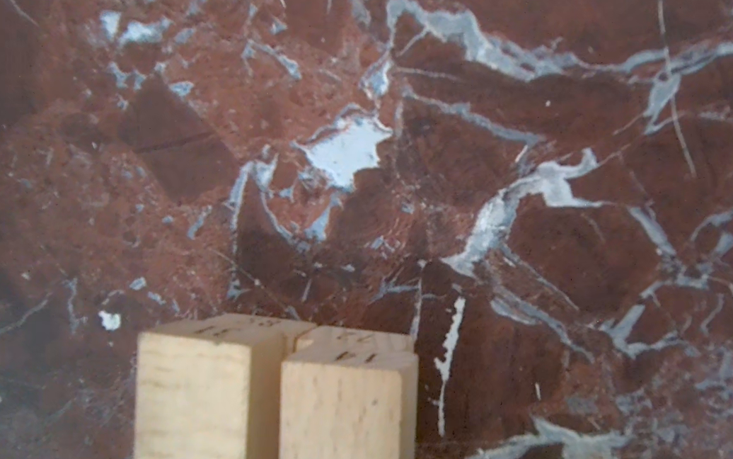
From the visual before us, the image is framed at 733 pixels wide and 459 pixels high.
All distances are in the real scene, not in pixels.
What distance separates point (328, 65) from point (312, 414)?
7.8 cm

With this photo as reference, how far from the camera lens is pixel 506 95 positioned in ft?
0.367

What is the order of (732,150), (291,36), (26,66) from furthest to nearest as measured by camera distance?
(26,66), (291,36), (732,150)

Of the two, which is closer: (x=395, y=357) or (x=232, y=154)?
(x=395, y=357)

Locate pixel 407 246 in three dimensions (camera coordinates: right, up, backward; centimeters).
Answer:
(1.1, -0.4, -12.0)

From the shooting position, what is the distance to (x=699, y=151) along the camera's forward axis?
98 millimetres

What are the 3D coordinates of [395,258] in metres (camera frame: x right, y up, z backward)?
(0.008, -0.007, -0.120)

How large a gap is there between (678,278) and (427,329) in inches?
2.42

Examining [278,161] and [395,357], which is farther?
[278,161]

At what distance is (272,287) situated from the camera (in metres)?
0.131

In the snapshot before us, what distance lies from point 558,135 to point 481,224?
0.027 metres

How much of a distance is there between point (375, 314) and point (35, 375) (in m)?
0.099

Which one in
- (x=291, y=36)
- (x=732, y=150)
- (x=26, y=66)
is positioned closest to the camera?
(x=732, y=150)

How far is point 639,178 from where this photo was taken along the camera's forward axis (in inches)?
4.03

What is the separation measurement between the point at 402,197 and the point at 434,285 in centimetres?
2.2

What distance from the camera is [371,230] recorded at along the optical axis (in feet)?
0.402

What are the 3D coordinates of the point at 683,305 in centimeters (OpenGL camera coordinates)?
(7.4, -1.7, -9.9)

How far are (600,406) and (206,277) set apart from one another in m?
0.105

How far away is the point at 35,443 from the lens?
0.153m

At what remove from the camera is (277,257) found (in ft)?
0.427

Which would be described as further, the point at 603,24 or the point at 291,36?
the point at 291,36

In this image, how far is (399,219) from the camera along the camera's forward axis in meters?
0.120

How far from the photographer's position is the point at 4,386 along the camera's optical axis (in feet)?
0.511
